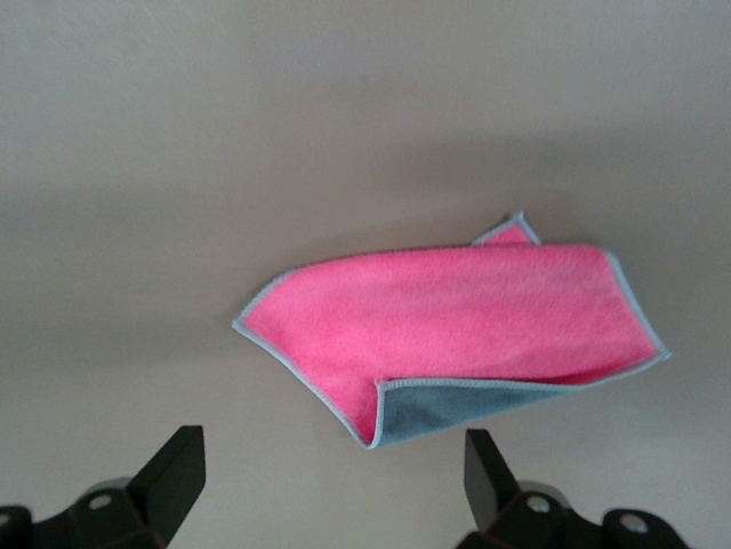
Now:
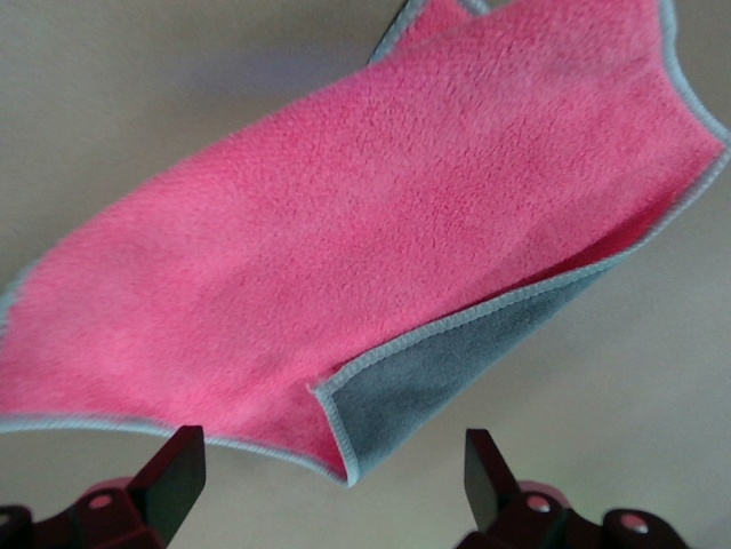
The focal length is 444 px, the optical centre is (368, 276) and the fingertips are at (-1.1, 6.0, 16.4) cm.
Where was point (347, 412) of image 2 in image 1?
[387, 405]
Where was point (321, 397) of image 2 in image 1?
[379, 389]
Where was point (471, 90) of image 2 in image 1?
[513, 273]
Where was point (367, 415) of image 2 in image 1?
[396, 413]
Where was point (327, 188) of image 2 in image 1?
[430, 289]
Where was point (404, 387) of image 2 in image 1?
[422, 408]
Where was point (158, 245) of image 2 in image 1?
[345, 283]
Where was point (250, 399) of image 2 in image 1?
[341, 375]
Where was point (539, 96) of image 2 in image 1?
[549, 287]
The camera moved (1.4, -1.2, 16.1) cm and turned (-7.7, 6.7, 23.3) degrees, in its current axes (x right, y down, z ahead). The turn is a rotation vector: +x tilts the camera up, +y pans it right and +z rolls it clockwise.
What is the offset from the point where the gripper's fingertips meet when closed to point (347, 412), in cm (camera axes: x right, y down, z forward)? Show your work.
Match in image 1: (387, 405)
Lens distortion: small
Without the rotation = (387, 405) rotated by (7.7, -6.7, -23.3) degrees = (373, 336)
Parallax in y = 336 - 412 = -76 px
Pixels from centre = 336 - 276 = 60 px
Depth = (focal length × move down - pixels from centre × move ahead) / parallax = (444 × (-1.2) - 60 × 16.1) / (-76) = (-532.8 - 966) / (-76) = -1498.8 / (-76) = 19.7 cm
Right of the camera = (x - centre x) × depth / focal length = (347 - 368) × 19.7 / 444 = -0.9 cm
Down from the camera = (y - centre y) × depth / focal length = (412 - 276) × 19.7 / 444 = 6.0 cm
Offset = (right, down, depth) - fingertips = (-0.9, 6.0, 19.7) - (-1.1, 6.0, 16.4) = (0.2, 0.0, 3.3) cm
Between the fingers? no
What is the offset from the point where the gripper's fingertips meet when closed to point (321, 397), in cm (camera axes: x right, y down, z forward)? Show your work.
Match in image 1: (379, 389)
Lens distortion: small
Without the rotation = (379, 389) rotated by (7.7, -6.7, -23.3) degrees = (360, 326)
Parallax in y = 326 - 397 = -71 px
Pixels from centre = 326 - 276 = 50 px
Depth = (focal length × move down - pixels from centre × move ahead) / parallax = (444 × (-1.2) - 50 × 16.1) / (-71) = (-532.8 - 805) / (-71) = -1337.8 / (-71) = 18.8 cm
Right of the camera = (x - centre x) × depth / focal length = (321 - 368) × 18.8 / 444 = -2.0 cm
Down from the camera = (y - centre y) × depth / focal length = (397 - 276) × 18.8 / 444 = 5.1 cm
Offset = (right, down, depth) - fingertips = (-2.0, 5.1, 18.8) - (-1.1, 6.0, 16.4) = (-0.9, -0.9, 2.4) cm
Between the fingers? no
